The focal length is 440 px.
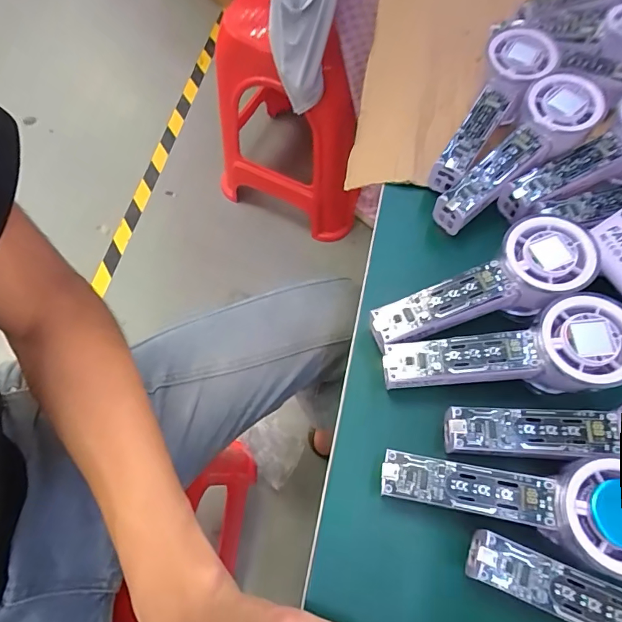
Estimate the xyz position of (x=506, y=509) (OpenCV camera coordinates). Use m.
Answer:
(0.106, 0.108, 0.239)

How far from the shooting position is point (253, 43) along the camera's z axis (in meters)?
0.89

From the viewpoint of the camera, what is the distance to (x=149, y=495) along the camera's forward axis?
277 mm

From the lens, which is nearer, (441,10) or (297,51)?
(441,10)

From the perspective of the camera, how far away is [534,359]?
0.27 metres

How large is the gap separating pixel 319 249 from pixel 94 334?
1024 millimetres

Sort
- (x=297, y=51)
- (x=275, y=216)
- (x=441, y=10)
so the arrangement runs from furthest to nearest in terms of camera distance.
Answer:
(x=275, y=216)
(x=297, y=51)
(x=441, y=10)

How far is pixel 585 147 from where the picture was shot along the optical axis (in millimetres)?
342

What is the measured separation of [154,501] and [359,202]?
3.414 feet

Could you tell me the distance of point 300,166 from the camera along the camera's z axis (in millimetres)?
1421

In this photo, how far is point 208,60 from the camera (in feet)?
5.41

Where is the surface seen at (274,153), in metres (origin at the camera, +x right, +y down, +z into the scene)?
(-0.125, -0.533, 1.486)

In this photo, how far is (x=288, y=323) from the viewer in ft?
1.76

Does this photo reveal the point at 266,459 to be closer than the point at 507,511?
No

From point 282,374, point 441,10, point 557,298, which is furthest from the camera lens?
point 441,10

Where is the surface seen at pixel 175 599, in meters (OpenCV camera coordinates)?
(-0.078, 0.167, 0.255)

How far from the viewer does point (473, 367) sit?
27.3 cm

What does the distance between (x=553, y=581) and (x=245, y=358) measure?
0.35 m

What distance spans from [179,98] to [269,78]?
32.63 inches

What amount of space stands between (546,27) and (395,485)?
1.368ft

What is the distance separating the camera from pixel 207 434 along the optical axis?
48.1cm

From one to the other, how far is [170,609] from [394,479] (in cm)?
14.9
